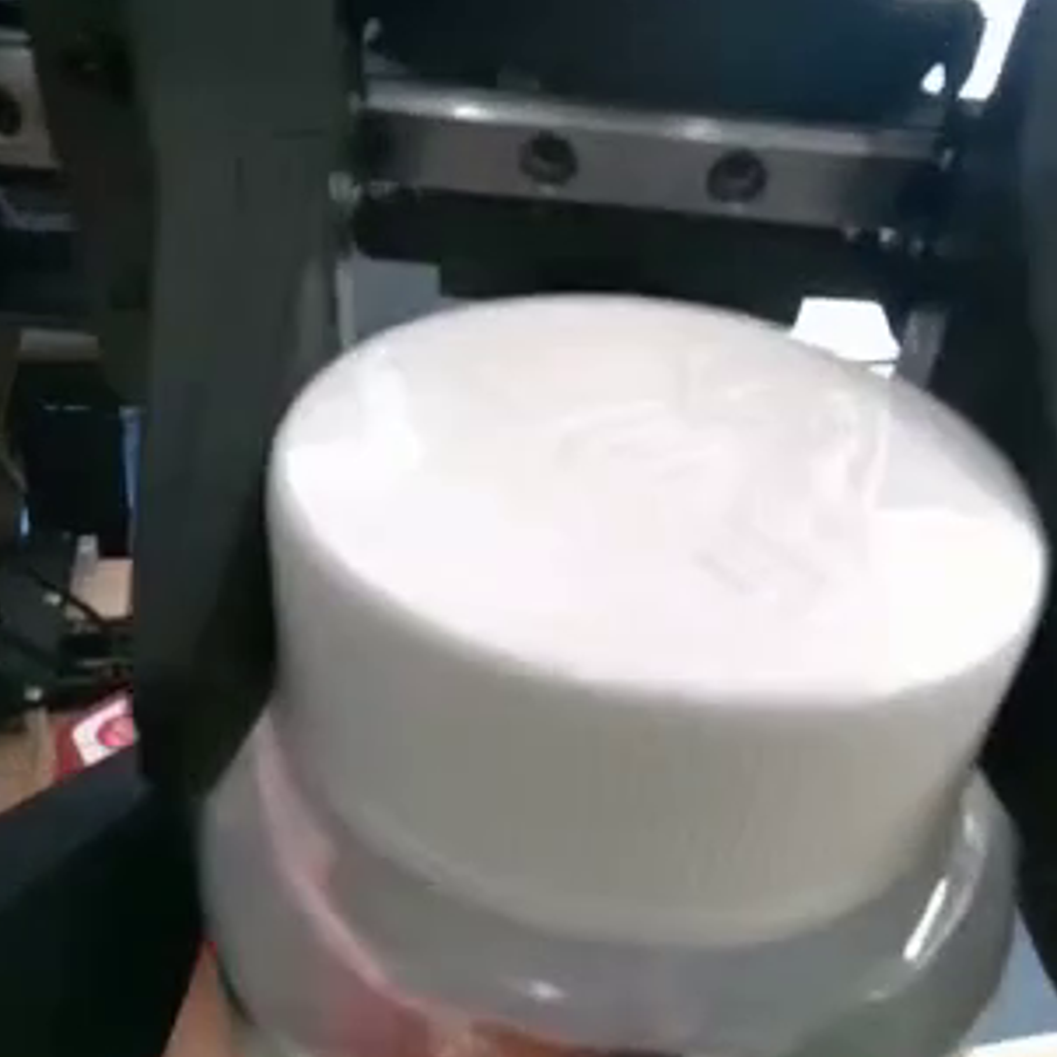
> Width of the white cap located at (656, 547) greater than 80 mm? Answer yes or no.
no
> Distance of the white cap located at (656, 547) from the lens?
Somewhere near 0.064 m.
